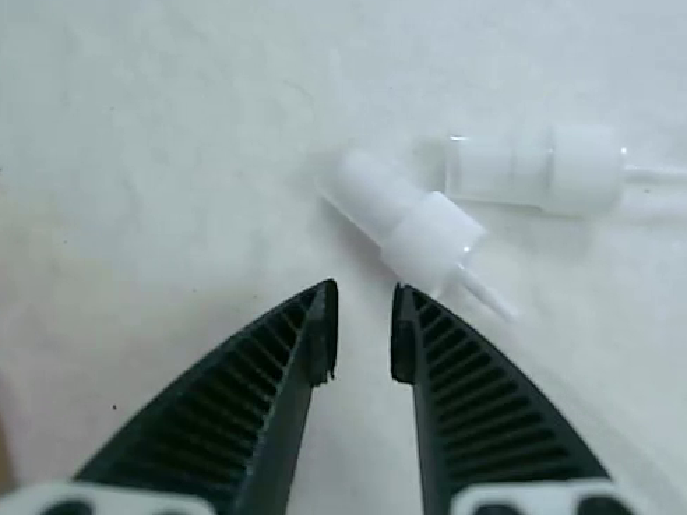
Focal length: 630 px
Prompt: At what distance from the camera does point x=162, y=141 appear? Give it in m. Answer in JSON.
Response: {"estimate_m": 0.189}

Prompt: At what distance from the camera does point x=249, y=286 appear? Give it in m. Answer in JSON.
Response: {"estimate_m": 0.173}

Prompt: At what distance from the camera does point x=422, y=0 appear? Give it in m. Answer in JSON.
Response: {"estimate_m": 0.189}

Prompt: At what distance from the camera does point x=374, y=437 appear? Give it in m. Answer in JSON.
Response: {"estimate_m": 0.159}

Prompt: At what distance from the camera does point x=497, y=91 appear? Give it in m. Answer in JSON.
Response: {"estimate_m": 0.178}

